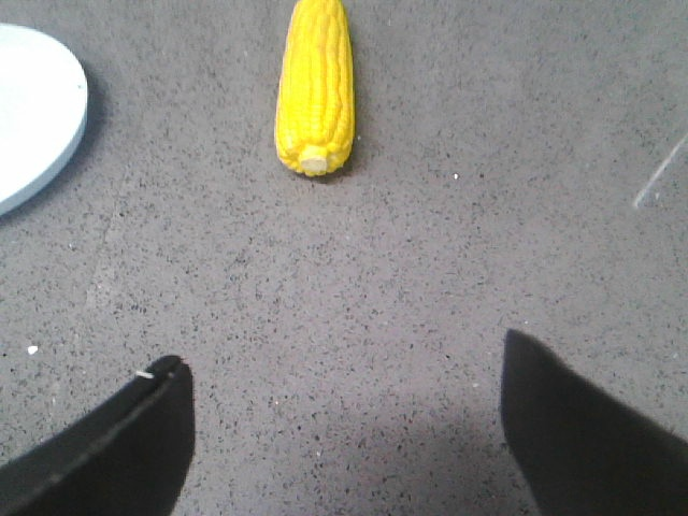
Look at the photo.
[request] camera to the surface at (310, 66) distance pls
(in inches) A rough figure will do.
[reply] 13 inches
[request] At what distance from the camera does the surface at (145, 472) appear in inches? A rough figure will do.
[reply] 4 inches
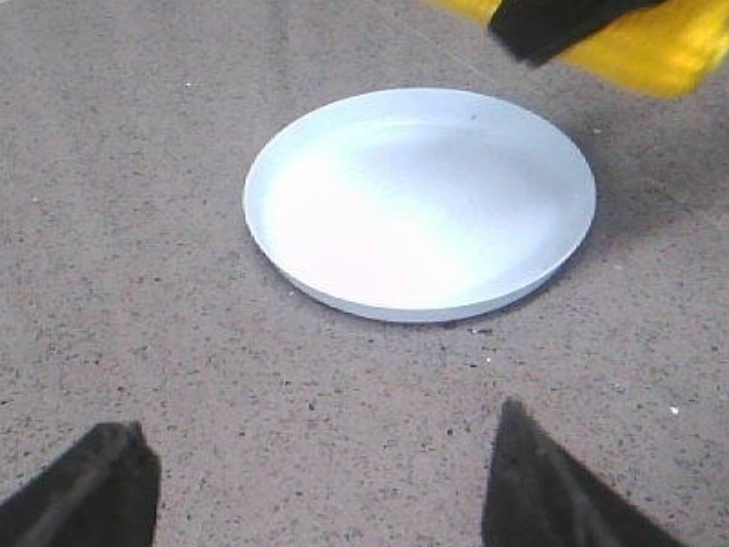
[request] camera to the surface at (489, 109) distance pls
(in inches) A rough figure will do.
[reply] 21 inches
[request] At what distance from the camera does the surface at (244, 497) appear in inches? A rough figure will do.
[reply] 14 inches
